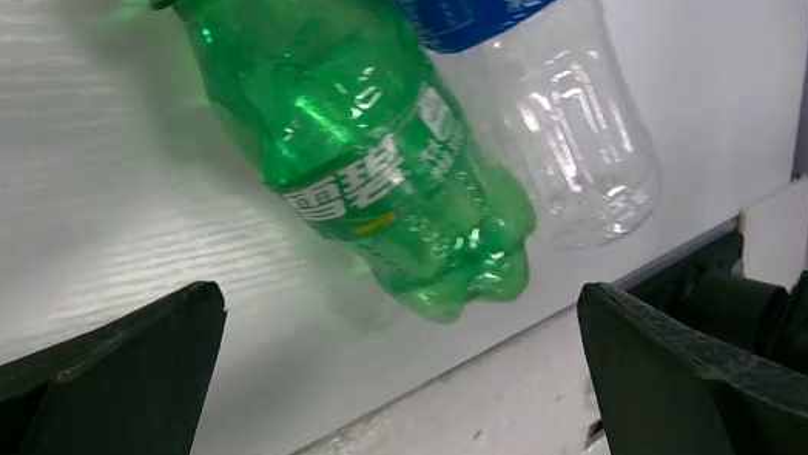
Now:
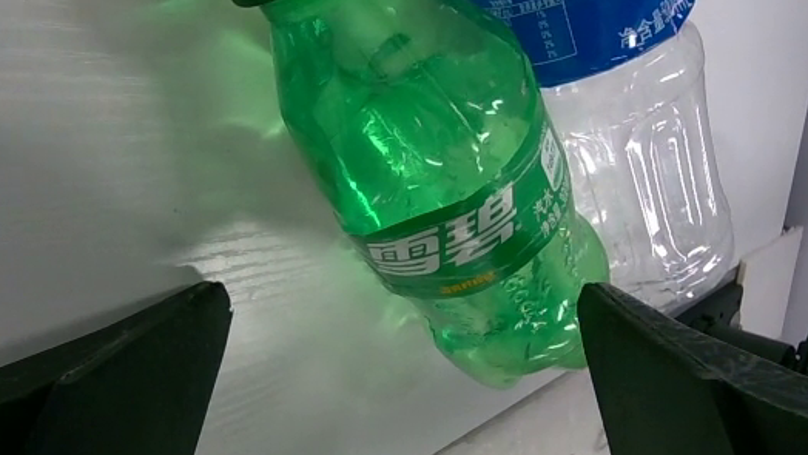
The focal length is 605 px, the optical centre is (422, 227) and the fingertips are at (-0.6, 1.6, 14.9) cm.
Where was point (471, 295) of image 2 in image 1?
[381, 234]
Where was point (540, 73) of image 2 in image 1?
[445, 40]
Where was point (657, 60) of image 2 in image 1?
[548, 19]
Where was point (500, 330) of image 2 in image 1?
[427, 268]
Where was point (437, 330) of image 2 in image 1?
[378, 274]
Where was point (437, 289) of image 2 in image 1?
[352, 230]
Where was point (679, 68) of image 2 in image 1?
[571, 24]
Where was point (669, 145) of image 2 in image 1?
[574, 95]
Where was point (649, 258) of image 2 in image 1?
[573, 199]
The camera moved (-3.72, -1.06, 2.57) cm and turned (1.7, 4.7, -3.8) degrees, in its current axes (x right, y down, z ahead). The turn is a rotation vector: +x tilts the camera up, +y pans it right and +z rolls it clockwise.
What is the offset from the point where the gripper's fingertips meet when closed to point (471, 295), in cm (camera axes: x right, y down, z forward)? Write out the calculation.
Same point in image 1: (381, 234)
Lens distortion: small
Corrected for the turn = (381, 234) rotated by (-1.7, -4.7, 3.8) degrees = (330, 248)
Shift in x = 330 - 471 = -141 px
Pixels from centre = 330 - 422 = -92 px
Depth = (focal length * move right - pixels from centre * move ahead) / shift = (605 * (-3.72) - (-92) * 2.57) / (-141) = (-2250.6 - (-236.44)) / (-141) = -2014.16 / (-141) = 14.3 cm
Right of the camera = (x - centre x) * depth / focal length = (471 - 422) * 14.3 / 605 = 1.2 cm
Down from the camera = (y - centre y) * depth / focal length = (295 - 227) * 14.3 / 605 = 1.6 cm
From the fingertips = (right, down, depth) - fingertips = (1.2, 1.6, 14.3) - (-0.6, 1.6, 14.9) = (1.8, 0.0, -0.6) cm
Between the fingers? yes
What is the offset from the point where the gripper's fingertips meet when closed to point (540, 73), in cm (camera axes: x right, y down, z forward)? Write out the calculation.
Same point in image 1: (445, 40)
Lens distortion: small
Corrected for the turn = (445, 40) rotated by (-1.7, -4.7, 3.8) degrees = (407, 60)
Shift in x = 407 - 540 = -133 px
Pixels from centre = 407 - 422 = -15 px
Depth = (focal length * move right - pixels from centre * move ahead) / shift = (605 * (-3.72) - (-15) * 2.57) / (-133) = (-2250.6 - (-38.55)) / (-133) = -2212.05 / (-133) = 16.6 cm
Right of the camera = (x - centre x) * depth / focal length = (540 - 422) * 16.6 / 605 = 3.2 cm
Down from the camera = (y - centre y) * depth / focal length = (73 - 227) * 16.6 / 605 = -4.2 cm
From the fingertips = (right, down, depth) - fingertips = (3.2, -4.2, 16.6) - (-0.6, 1.6, 14.9) = (3.8, -5.8, 1.7) cm
Between the fingers? no
